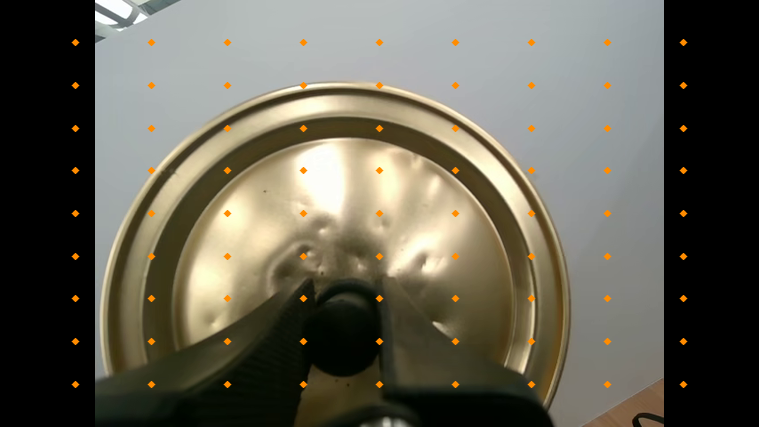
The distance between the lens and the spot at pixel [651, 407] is 22.0 inches.
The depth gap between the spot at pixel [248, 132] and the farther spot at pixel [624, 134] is 11.1 inches.
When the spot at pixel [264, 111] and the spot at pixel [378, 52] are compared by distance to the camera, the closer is the spot at pixel [264, 111].
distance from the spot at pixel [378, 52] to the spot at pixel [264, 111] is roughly 9.2 inches
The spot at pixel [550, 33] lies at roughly 15.2 inches from the camera.
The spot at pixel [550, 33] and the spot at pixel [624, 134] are 6.7 inches apart.
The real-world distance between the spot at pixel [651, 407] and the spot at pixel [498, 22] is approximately 25.0 inches.
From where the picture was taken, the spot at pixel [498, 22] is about 14.7 inches away.
